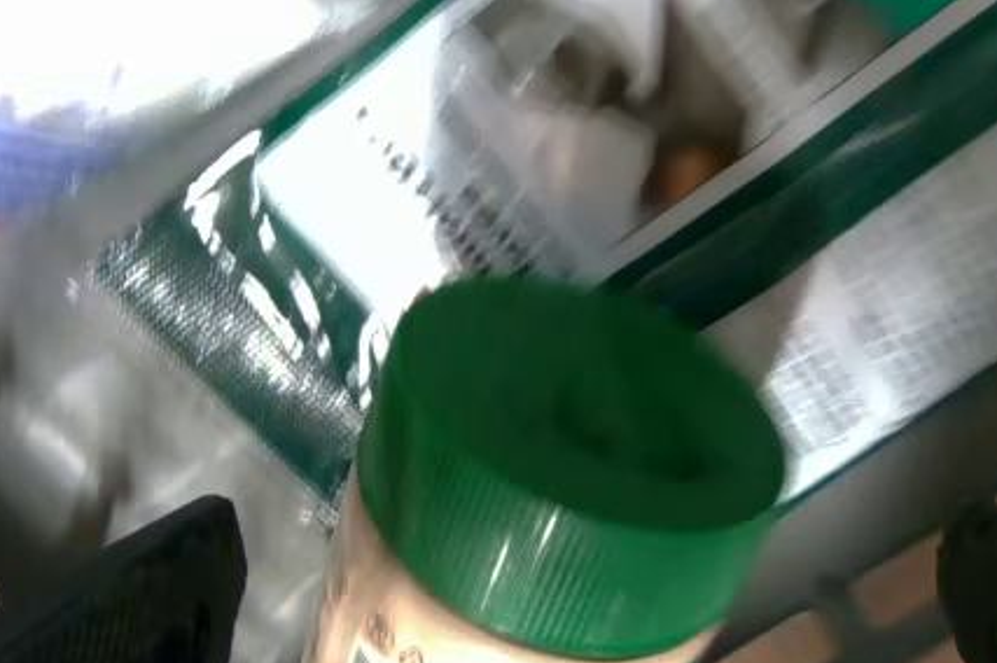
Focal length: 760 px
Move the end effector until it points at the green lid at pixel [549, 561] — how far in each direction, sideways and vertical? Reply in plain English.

The offset is 0.4 centimeters to the left and 0.0 centimeters down.

